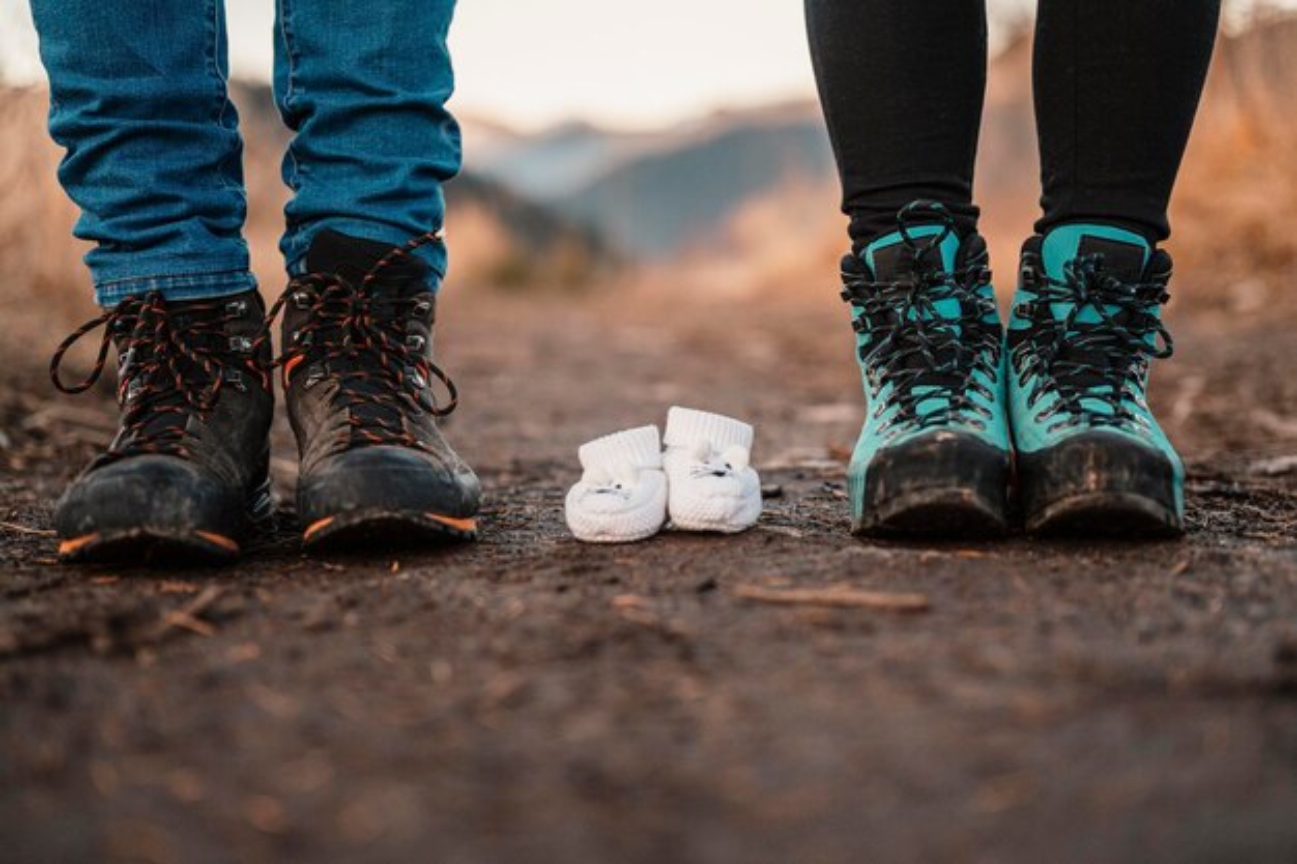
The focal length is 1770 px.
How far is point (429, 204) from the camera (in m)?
1.20
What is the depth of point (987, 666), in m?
0.87
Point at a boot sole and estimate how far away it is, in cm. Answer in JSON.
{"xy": [150, 548], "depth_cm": 106.8}
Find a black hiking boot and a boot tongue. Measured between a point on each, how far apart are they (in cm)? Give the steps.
Black hiking boot: pixel (369, 400), depth ≈ 114.8 cm
Boot tongue: pixel (1115, 264), depth ≈ 112.7 cm
Difference across the image ≈ 48.5 cm
Depth difference = 114.8 − 112.7 = 2.1 cm
Straight-line distance = √(difference across the image² + depth difference²) = √(48.5² + 2.1²) = 48.5 cm
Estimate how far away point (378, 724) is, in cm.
83.8
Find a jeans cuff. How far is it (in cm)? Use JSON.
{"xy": [177, 286], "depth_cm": 115.4}
